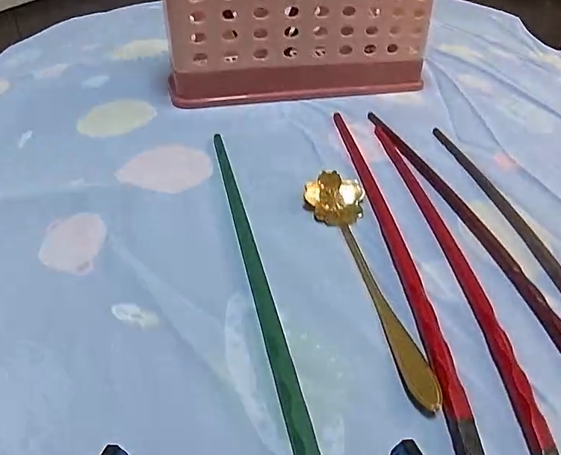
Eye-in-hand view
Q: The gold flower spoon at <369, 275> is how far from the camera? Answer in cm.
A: 17.9 centimetres
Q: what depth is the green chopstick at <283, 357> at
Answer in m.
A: 0.149 metres
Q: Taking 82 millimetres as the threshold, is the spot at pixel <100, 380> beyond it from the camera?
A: yep
